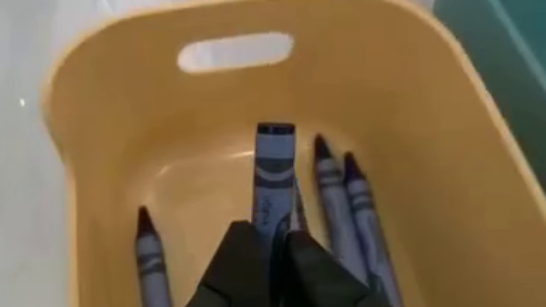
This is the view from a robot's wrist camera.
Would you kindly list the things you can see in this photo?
The photo shows several crayons with grey wrappers, a yellowish-orange plastic bin, black gripper fingers, a pale surface and part of a teal object.

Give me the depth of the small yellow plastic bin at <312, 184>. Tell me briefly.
Somewhere near 16.8 cm.

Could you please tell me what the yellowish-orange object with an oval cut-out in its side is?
It is a plastic bin.

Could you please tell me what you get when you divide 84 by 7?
Dividing 84 by 7 gives 12.

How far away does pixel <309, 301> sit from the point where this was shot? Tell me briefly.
It's 7.4 cm away.

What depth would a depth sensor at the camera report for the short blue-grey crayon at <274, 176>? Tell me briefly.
It's 10.9 cm away.

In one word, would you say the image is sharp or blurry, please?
Blurry

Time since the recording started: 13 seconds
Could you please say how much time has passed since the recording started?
13 seconds

